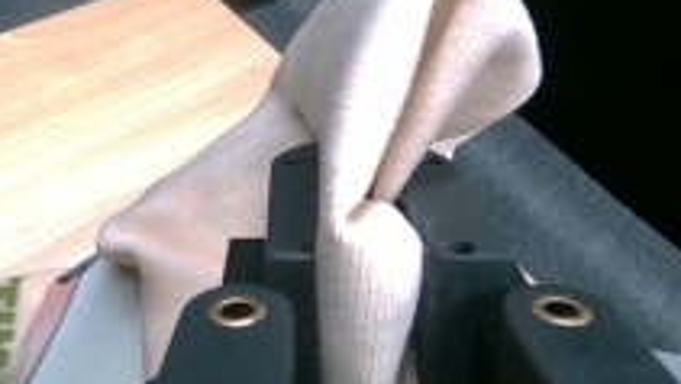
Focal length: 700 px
Pixel (x=605, y=140) is at a depth of 126.1 cm.
The range from the camera to the beige cloth @ (x=411, y=82) is 9.6 cm.
Seen from the camera, pixel (x=627, y=353) lies at a depth of 6.9 cm.
The distance between the lens and pixel (x=676, y=140) is 118.1 cm.
Pixel (x=447, y=214) lies at roughly 9.3 cm from the camera.
